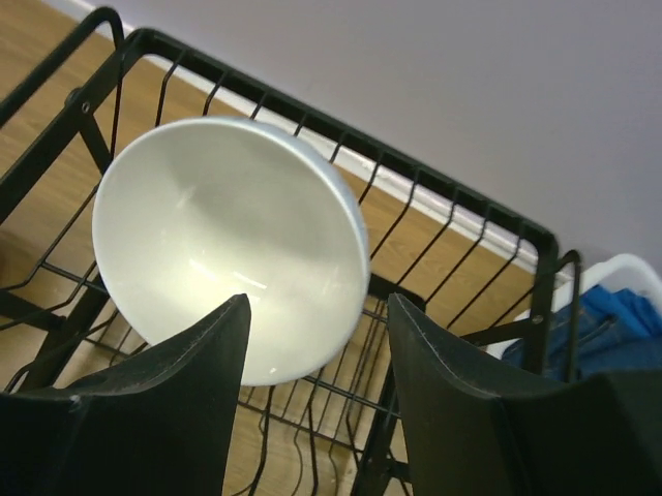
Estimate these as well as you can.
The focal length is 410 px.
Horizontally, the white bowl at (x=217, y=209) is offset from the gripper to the left.
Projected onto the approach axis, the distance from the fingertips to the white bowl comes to 5.6 cm.
